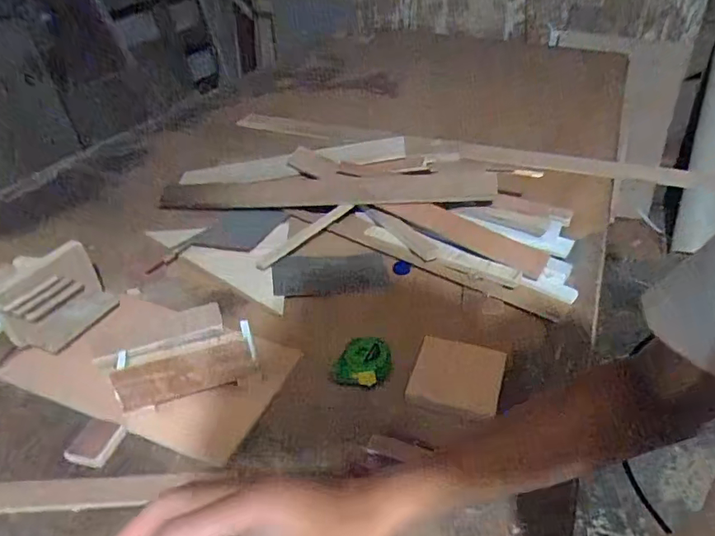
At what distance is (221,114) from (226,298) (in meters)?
0.75

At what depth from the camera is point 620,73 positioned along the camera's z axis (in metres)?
2.02

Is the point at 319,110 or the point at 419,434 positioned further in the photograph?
the point at 319,110

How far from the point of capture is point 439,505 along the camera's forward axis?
308mm

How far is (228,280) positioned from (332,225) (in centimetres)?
21.6

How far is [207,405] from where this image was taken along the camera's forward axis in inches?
25.82

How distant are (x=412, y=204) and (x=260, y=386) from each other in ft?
1.43

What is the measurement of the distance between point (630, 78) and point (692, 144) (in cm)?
50.9

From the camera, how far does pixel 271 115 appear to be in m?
1.37

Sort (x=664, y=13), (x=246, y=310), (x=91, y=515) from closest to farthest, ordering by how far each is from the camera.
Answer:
(x=91, y=515) < (x=246, y=310) < (x=664, y=13)

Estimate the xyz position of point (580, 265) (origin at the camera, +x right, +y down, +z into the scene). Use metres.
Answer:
(0.390, -0.005, 0.834)

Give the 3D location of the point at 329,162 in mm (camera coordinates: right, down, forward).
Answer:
(-56, -219, 1033)

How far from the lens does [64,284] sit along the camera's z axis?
0.74m

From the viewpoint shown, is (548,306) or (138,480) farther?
(548,306)

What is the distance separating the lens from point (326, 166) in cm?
102.2

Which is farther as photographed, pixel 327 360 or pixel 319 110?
pixel 319 110

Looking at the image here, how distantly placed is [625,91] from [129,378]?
2166 mm

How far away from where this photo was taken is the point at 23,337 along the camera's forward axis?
0.73 m

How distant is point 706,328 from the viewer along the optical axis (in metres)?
0.29

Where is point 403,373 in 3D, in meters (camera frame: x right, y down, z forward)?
(0.063, 0.142, 0.662)

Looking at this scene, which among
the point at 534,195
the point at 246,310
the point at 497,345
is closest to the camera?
the point at 497,345

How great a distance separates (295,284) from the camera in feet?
2.75

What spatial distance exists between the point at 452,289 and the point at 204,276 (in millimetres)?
423
